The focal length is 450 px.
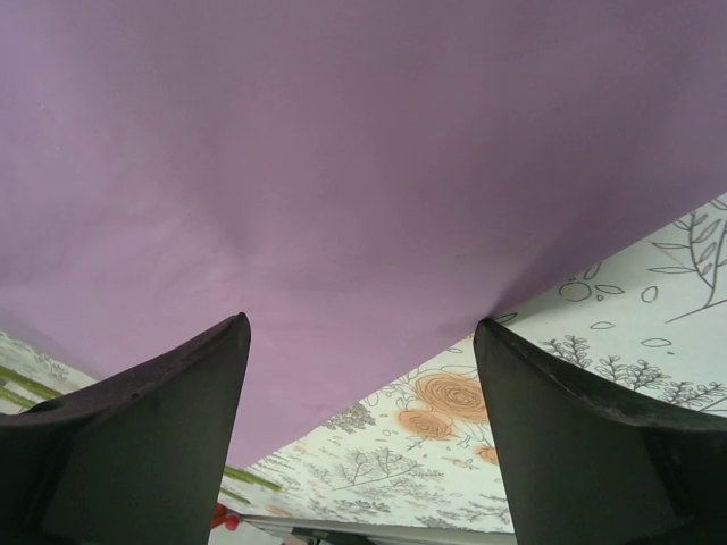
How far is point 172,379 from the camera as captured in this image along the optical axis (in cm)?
9.1

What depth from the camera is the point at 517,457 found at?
0.107m

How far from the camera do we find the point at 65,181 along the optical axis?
17.3cm

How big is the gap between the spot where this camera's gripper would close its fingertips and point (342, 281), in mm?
18

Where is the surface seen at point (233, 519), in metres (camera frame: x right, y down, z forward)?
(-0.245, 0.460, 0.820)

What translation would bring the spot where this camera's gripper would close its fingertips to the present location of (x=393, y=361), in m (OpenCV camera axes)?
(0.013, 0.019, 0.036)

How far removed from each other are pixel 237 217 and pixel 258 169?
0.026 m

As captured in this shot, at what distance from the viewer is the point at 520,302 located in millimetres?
134

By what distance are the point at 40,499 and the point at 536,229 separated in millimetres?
109

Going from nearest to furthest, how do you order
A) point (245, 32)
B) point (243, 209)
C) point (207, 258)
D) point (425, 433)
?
point (245, 32)
point (243, 209)
point (207, 258)
point (425, 433)

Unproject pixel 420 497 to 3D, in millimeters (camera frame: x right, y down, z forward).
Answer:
(40, 164, 320)

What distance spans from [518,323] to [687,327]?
44mm

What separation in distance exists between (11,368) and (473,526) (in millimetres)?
512

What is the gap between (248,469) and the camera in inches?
17.92

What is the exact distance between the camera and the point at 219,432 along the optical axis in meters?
0.119

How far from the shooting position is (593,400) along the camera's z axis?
8.0 cm

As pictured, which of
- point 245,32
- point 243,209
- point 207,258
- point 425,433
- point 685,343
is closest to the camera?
point 245,32

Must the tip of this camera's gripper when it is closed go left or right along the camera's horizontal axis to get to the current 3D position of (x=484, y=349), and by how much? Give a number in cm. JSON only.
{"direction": "right", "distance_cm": 3.8}

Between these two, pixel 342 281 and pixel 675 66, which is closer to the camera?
pixel 675 66

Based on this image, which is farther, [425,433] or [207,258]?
[425,433]

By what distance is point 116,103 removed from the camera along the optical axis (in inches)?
5.18

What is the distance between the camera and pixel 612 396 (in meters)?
0.082

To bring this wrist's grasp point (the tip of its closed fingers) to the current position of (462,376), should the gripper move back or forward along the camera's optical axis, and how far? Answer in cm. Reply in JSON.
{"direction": "forward", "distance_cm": 2.7}

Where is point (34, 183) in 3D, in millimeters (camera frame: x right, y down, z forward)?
(-136, -36, 181)

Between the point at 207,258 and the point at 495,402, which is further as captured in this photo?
the point at 207,258

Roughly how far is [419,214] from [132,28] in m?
0.086

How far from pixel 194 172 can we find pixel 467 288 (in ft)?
0.307
